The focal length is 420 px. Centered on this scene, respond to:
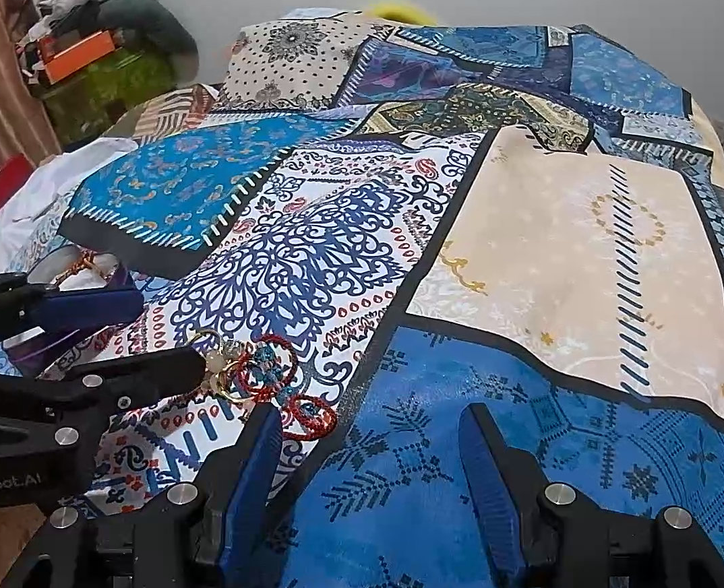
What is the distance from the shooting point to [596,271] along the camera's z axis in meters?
0.195

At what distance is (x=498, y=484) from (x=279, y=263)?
0.452 feet

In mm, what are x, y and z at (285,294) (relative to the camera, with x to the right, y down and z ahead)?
(-32, 0, 174)

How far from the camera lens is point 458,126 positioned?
15.23 inches

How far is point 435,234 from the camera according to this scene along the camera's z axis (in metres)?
0.203

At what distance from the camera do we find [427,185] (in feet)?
0.736

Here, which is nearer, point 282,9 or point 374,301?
point 374,301

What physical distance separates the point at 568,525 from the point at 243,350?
134 millimetres

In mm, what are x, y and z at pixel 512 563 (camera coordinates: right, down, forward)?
(27, 48, 60)

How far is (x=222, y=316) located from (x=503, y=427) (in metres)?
0.123

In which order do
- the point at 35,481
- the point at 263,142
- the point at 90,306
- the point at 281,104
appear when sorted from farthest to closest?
the point at 281,104
the point at 263,142
the point at 90,306
the point at 35,481

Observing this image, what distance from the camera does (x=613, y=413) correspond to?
5.07 inches

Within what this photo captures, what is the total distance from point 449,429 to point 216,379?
0.296 ft

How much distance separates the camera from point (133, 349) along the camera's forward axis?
169 mm

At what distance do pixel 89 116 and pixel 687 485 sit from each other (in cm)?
185.2

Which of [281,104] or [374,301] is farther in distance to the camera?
[281,104]

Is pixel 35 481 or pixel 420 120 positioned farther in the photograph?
pixel 420 120

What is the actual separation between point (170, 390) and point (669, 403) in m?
0.192

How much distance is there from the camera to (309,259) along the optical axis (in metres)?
0.186

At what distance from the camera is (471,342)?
0.149m

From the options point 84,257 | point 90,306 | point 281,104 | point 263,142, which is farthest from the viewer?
point 281,104

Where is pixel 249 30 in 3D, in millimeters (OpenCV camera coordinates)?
(-196, -460, 603)

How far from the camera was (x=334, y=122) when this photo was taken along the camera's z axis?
443 mm
